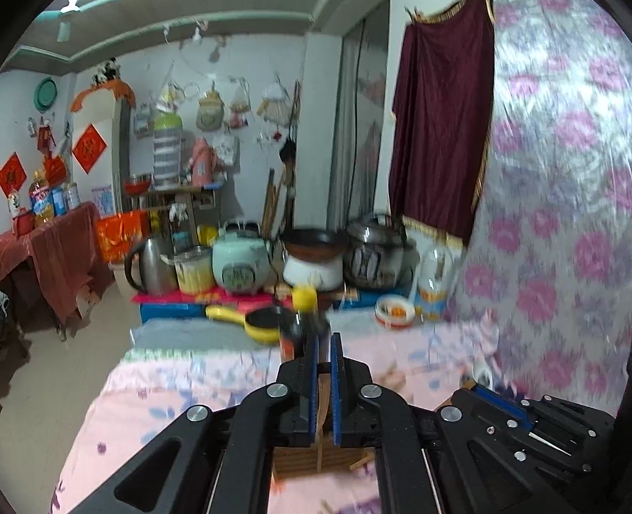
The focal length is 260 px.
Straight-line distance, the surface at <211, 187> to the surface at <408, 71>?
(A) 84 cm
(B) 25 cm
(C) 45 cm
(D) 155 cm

D

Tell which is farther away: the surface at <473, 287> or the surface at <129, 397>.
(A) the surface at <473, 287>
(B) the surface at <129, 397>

A

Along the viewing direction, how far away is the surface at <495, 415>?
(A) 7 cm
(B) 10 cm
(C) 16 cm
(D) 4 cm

B

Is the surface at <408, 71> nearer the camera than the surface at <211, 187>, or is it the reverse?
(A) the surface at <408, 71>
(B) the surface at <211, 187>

A

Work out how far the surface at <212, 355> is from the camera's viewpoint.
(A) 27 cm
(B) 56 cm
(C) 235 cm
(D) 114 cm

B

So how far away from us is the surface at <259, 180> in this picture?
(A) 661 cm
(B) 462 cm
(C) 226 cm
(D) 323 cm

C

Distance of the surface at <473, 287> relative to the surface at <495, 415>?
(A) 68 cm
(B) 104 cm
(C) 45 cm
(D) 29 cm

A

